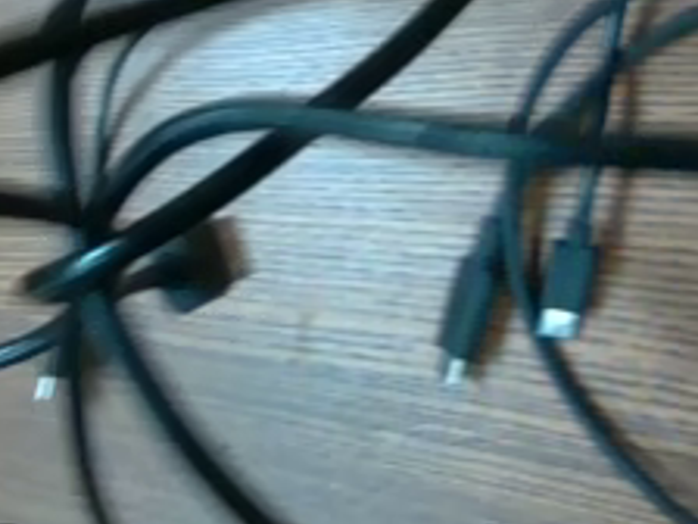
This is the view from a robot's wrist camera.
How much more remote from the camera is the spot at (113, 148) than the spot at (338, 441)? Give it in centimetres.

Roughly 4.3 cm.

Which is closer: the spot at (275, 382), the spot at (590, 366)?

The spot at (590, 366).

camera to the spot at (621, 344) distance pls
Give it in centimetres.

Roughly 23.3 cm.

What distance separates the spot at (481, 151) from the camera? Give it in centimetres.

Roughly 24.9 cm.

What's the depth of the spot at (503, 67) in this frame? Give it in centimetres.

Roughly 24.6 cm.

